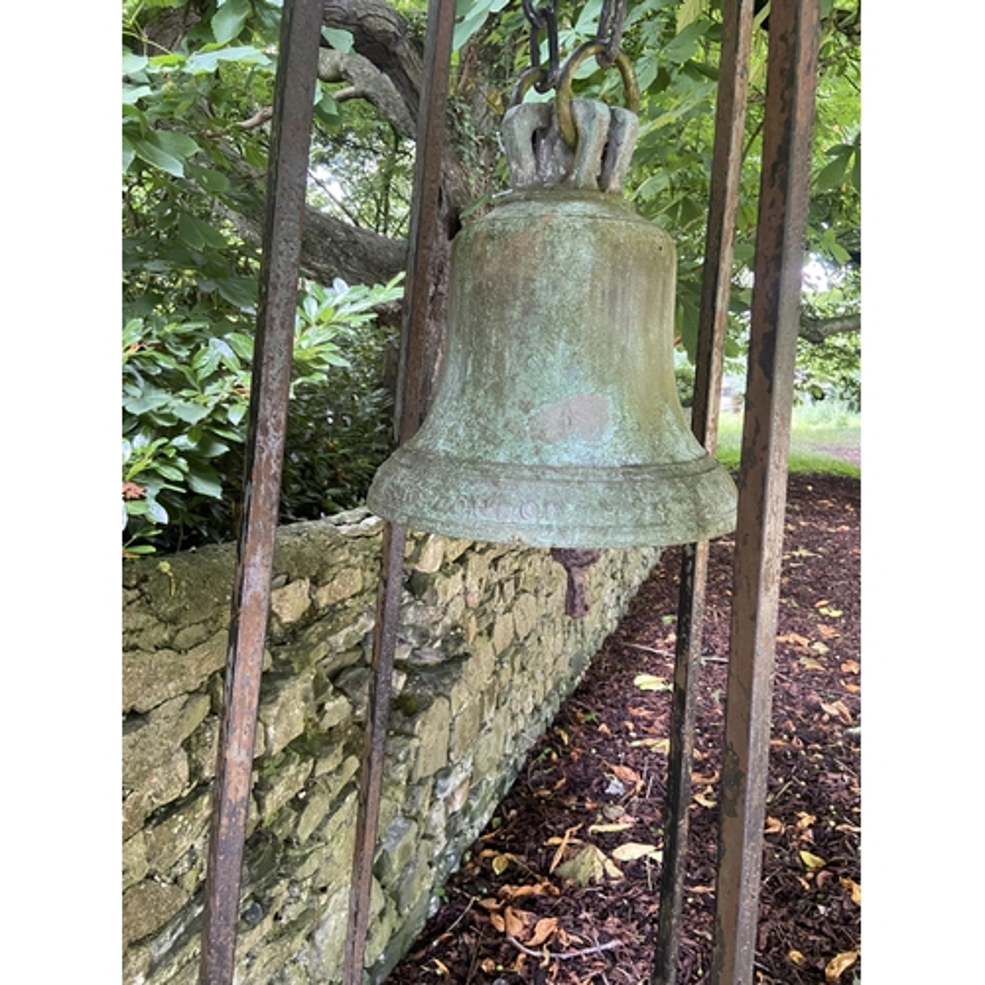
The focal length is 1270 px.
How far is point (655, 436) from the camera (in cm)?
141.0
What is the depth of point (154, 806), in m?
1.787
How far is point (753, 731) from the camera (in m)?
1.277
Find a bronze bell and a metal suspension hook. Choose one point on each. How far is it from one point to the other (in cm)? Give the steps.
Bronze bell: pixel (558, 367), depth: about 140.6 cm
Metal suspension hook: pixel (568, 85), depth: about 132.0 cm
Difference in the image plane: about 28.4 cm
Depth difference = 140.6 - 132.0 = 8.6 cm
Straight-line distance = sqrt(difference in the image plane^2 + depth difference^2) = sqrt(28.4^2 + 8.6^2) = 29.7 cm
